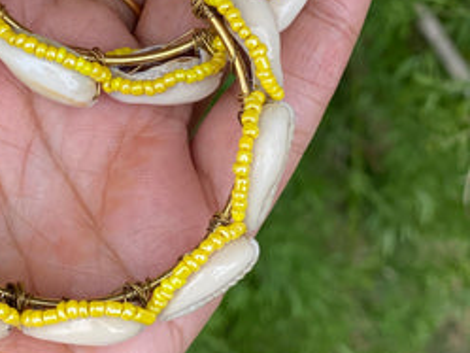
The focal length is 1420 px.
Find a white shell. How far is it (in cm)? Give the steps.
Position in the image: (268, 161)
Edges: (251, 233), (282, 100)
Size in the image = sqrt((282 - 251)^2 + (233 - 100)^2) = 137 px
Real size: about 2.2 cm
Depth = focal length * real size / size in the image = 1420 * 2.2 / 137 = 22.8 cm
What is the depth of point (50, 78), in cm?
23.6
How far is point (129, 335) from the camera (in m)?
0.23
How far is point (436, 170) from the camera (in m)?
0.32
